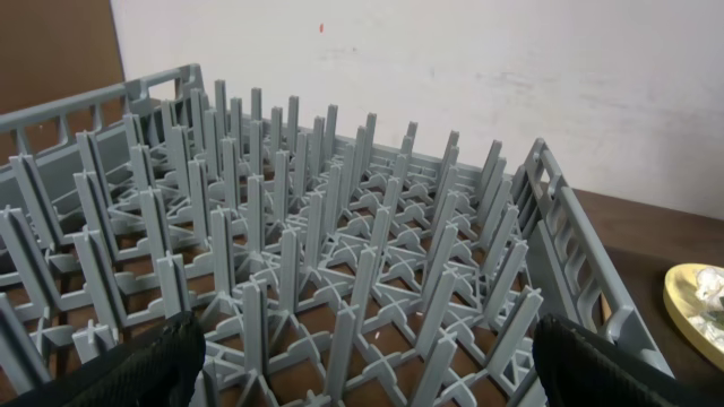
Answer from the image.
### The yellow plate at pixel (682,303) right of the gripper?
Yep.

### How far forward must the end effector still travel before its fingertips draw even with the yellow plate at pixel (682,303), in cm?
~20.9 cm.

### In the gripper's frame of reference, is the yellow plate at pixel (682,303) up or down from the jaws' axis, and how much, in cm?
Down by 17.4 cm.

